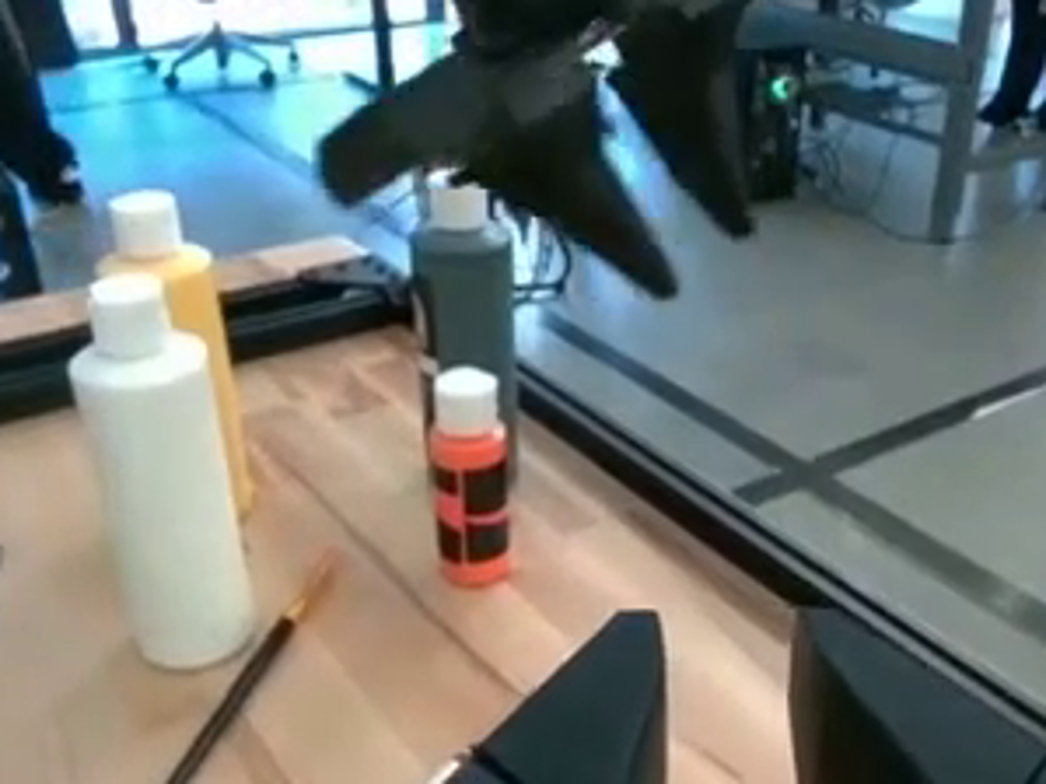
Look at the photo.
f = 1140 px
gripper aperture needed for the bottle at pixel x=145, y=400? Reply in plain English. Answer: Looks like 4.4 centimeters.
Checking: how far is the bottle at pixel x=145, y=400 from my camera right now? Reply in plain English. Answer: 41.4 centimeters from the camera.
